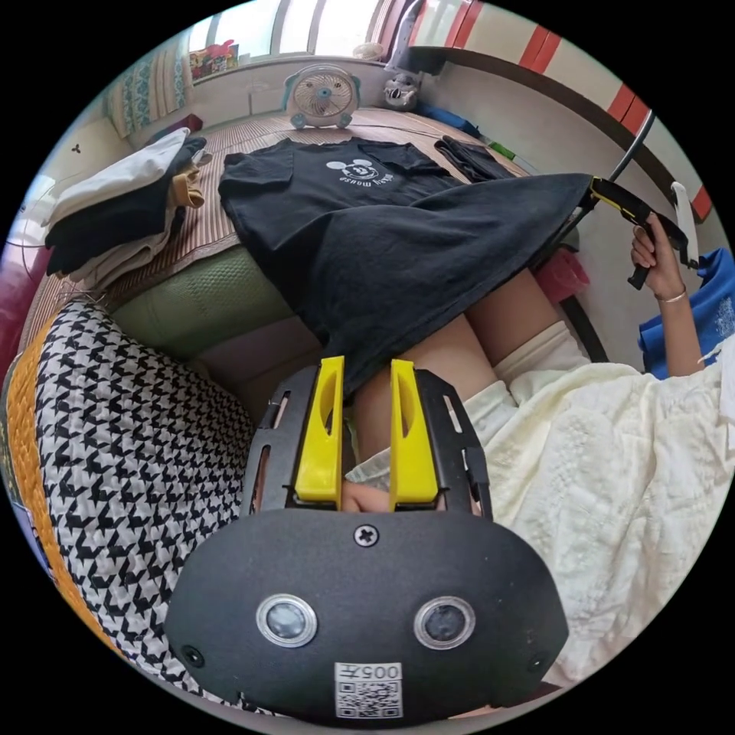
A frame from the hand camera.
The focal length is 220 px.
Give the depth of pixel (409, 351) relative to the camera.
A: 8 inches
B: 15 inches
A: 8 inches
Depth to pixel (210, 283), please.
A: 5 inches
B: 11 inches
B: 11 inches
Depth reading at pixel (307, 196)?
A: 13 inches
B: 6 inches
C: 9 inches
A: 13 inches
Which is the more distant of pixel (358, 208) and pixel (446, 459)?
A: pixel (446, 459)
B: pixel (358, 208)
B: pixel (358, 208)
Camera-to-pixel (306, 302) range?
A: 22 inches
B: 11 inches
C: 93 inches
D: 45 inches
B: 11 inches
